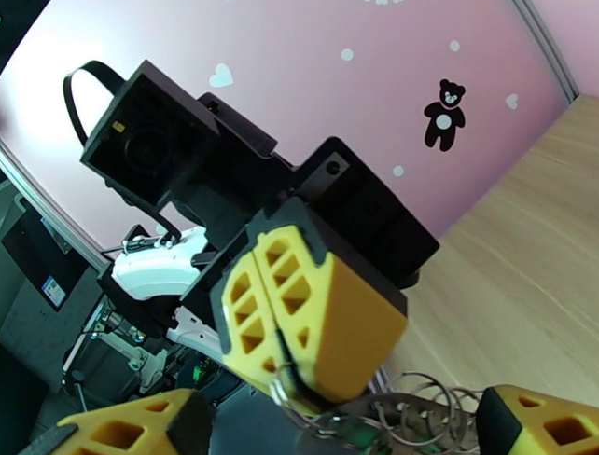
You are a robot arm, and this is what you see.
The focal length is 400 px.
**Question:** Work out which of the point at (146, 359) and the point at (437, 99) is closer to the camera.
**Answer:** The point at (437, 99)

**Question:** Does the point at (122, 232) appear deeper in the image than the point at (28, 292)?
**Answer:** No

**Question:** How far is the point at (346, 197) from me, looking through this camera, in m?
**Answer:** ~0.164 m

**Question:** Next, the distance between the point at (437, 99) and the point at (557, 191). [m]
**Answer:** ~0.313 m

